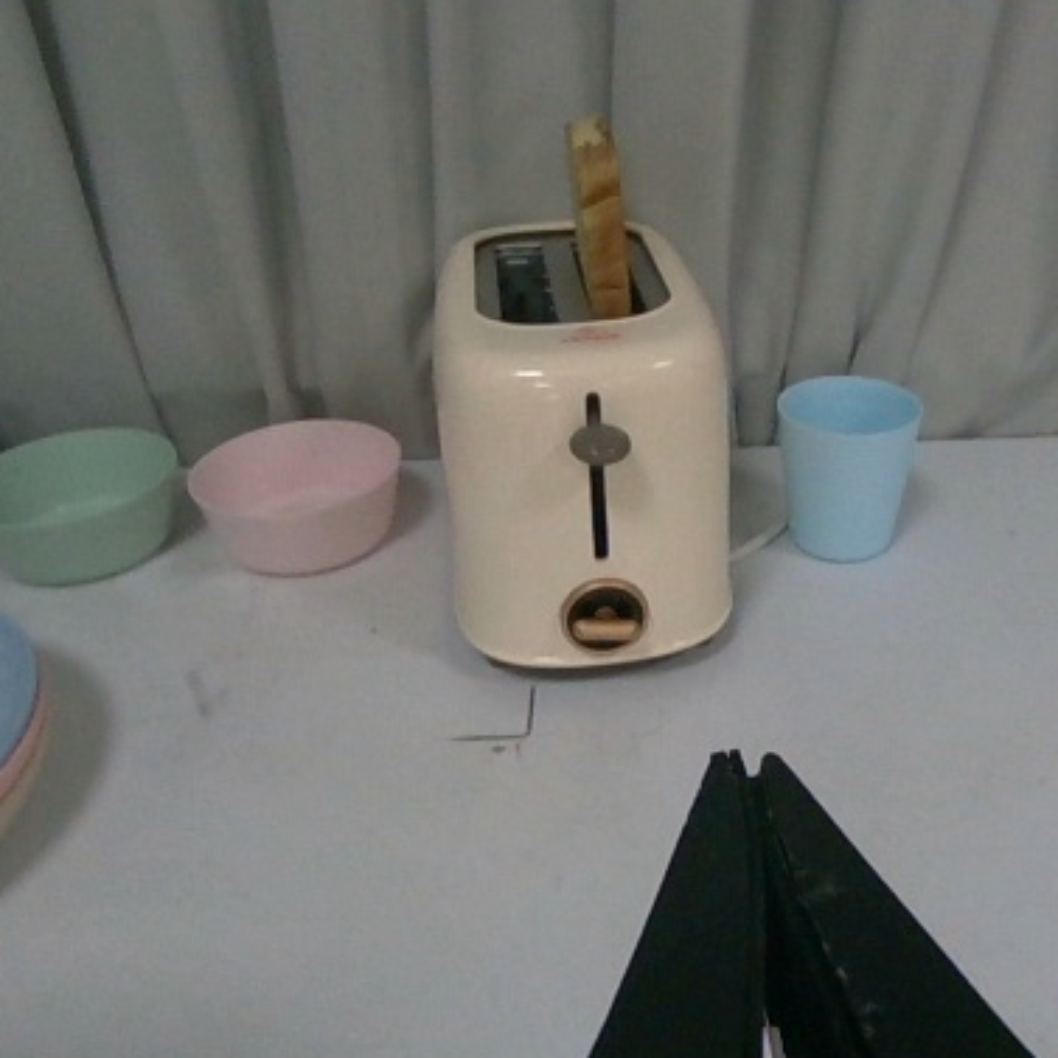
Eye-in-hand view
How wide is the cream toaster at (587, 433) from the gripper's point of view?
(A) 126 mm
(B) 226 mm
A
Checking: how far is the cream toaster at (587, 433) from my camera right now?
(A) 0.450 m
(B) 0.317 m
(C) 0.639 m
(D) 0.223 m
A
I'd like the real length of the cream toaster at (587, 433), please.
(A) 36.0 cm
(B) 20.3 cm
B
